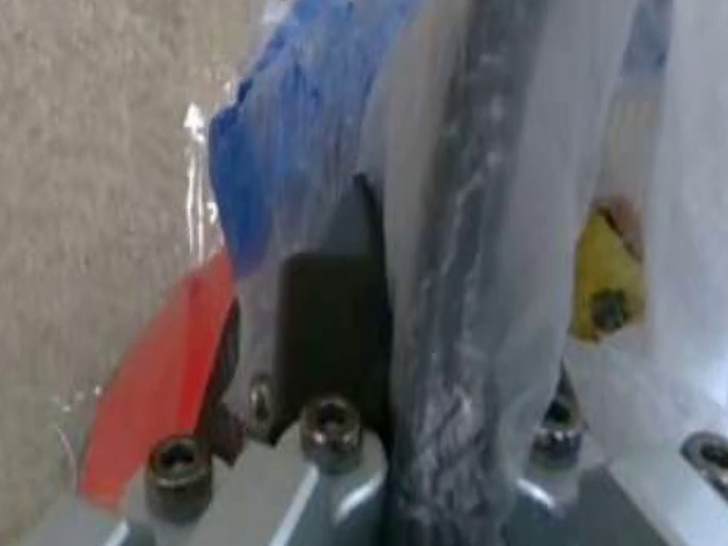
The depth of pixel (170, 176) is 40.8 centimeters.
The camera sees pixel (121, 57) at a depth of 41.3 centimeters.
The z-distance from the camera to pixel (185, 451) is 9.8 centimeters.
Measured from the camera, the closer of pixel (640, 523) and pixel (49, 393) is pixel (640, 523).
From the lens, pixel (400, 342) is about 9.8 centimeters away.
